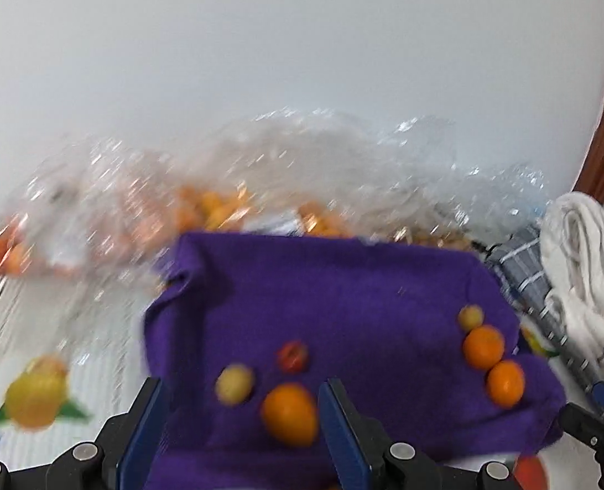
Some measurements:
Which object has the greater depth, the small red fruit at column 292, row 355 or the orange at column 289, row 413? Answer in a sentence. The small red fruit is deeper.
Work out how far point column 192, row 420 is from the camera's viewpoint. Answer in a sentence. It's roughly 17.8 cm from the lens.
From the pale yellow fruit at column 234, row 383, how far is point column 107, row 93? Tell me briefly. 33.0 cm or so.
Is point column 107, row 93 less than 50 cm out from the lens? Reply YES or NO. YES
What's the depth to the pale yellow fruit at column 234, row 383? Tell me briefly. 20.1 cm or so.
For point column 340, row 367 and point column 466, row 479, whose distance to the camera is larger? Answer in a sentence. My answer is point column 340, row 367.
